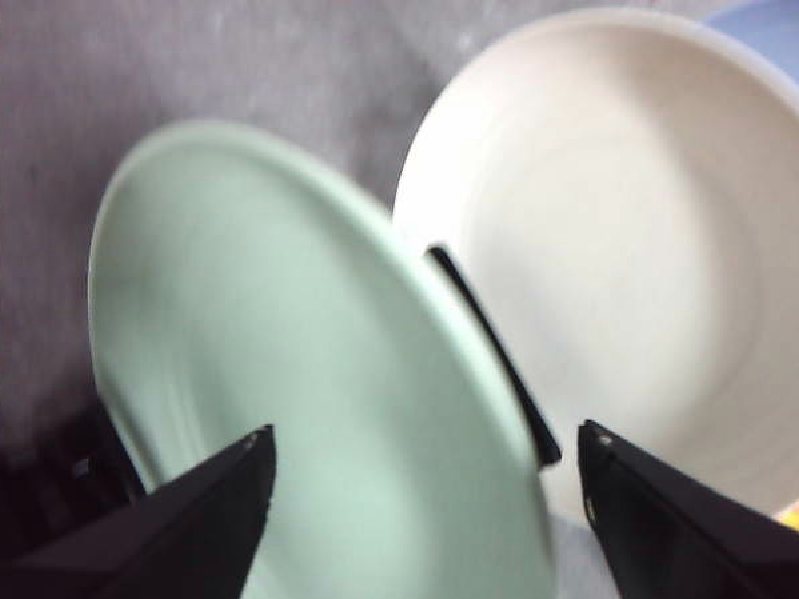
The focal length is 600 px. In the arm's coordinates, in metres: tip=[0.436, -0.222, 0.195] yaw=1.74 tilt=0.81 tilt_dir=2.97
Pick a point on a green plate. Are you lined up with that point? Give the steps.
Green plate: pixel (326, 440)
Spot straight below the gripper: (357, 500)
Offset right in the picture ≈ -0.009 m
Offset up in the picture ≈ 0.018 m
Picture right, in the arm's axes = (cos(yaw), sin(yaw)) = (cos(1.74), sin(1.74)) = (-0.168, 0.986)
Picture up, in the arm's axes = (-sin(yaw), cos(yaw)) = (-0.986, -0.168)
Move = offset right · picture right + offset up · picture up = -0.009 · (-0.168, 0.986) + 0.018 · (-0.986, -0.168) = (-0.016, -0.012) m
Target = tip + move = (0.436, -0.222) + (-0.016, -0.012) = (0.420, -0.234) m
Distance to move = √((-0.016)² + (-0.012)²) = 0.02000 m
Lined up (within 0.02 m)? 0.02000 ≥ 0.02, so no
